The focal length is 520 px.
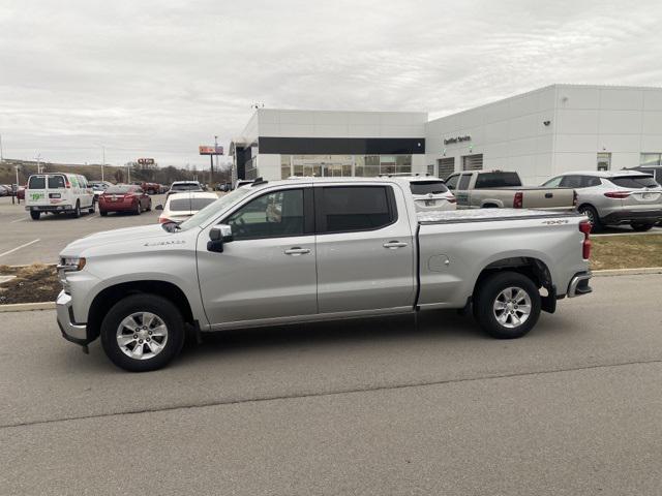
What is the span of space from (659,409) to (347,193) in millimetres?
3409

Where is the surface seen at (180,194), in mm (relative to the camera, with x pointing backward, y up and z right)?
(-12406, 1274, -3600)

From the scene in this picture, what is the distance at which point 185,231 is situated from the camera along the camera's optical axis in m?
5.24

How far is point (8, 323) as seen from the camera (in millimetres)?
6801

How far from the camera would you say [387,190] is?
572 centimetres

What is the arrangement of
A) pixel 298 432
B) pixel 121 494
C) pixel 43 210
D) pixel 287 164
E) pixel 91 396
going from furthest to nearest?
1. pixel 287 164
2. pixel 43 210
3. pixel 91 396
4. pixel 298 432
5. pixel 121 494

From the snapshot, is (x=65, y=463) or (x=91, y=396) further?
(x=91, y=396)

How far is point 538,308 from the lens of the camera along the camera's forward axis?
5961 millimetres

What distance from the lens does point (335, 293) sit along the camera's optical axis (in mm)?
5398

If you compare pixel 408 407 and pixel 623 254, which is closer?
pixel 408 407

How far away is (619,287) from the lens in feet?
28.0

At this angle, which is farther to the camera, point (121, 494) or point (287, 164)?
point (287, 164)

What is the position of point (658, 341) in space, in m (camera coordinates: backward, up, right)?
(-5.75, -1.04, 3.63)

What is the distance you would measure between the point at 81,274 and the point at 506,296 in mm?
4492

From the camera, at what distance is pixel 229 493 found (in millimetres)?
3082

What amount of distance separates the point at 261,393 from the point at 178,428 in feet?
2.71

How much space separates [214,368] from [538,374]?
311cm

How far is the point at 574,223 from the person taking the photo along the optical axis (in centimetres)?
602

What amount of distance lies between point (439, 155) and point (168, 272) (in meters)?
39.0

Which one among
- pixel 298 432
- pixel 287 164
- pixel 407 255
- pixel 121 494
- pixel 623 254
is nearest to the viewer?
pixel 121 494

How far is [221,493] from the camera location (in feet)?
10.1

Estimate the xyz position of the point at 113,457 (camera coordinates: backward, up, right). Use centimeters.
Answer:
(-351, -142, -148)

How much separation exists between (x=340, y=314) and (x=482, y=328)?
5.61 feet
